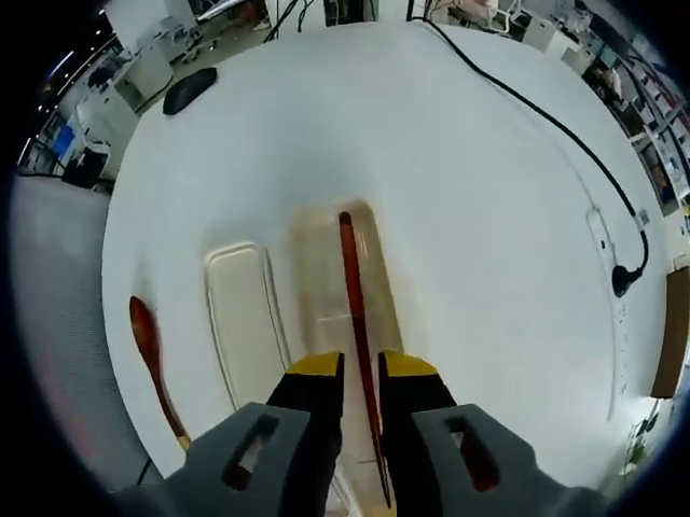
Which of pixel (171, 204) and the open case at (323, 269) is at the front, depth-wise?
the open case at (323, 269)
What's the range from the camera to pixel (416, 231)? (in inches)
5.9 inches
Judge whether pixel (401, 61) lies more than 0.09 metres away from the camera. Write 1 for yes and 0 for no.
1
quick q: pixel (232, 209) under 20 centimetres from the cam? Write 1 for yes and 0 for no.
1
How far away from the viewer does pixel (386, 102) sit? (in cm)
18.4 centimetres
